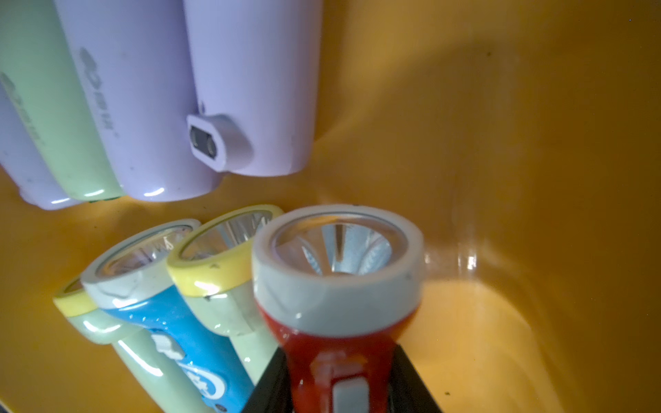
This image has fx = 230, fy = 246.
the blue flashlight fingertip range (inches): 3.2
